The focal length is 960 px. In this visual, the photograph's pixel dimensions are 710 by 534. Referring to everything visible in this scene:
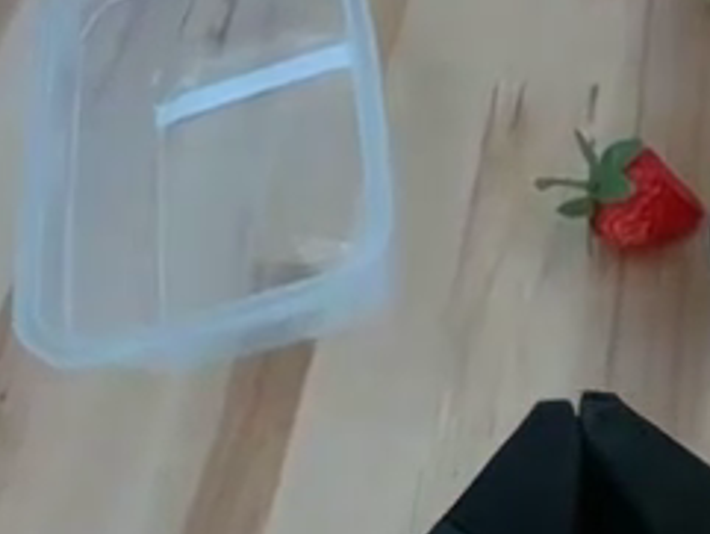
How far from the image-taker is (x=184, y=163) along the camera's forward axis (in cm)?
38.1

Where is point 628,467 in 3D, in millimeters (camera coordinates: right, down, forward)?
(25, 18, 83)

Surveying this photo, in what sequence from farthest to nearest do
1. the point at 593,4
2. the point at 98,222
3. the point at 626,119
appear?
1. the point at 98,222
2. the point at 593,4
3. the point at 626,119

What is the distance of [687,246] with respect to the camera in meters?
0.295

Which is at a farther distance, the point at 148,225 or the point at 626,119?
the point at 148,225

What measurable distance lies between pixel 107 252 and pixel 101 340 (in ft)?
0.292

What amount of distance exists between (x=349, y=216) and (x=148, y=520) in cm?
12.1

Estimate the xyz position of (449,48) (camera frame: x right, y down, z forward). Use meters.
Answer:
(0.037, -0.084, 0.367)

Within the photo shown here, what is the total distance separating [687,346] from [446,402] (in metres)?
0.077

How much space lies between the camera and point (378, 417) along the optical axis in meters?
0.303

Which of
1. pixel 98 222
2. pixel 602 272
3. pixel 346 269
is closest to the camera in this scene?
pixel 346 269

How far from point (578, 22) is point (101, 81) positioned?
20.1 centimetres

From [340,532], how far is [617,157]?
142 millimetres

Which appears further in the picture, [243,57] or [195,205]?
[243,57]

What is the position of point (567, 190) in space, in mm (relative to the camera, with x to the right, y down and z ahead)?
(73, -26, 319)

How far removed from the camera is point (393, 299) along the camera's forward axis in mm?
322

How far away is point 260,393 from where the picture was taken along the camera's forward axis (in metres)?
0.322

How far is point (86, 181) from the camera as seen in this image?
0.393 meters

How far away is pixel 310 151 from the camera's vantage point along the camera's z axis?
364mm

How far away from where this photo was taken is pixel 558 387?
0.945 feet

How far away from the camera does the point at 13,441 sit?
13.61 inches

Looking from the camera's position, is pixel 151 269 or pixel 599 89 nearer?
pixel 599 89
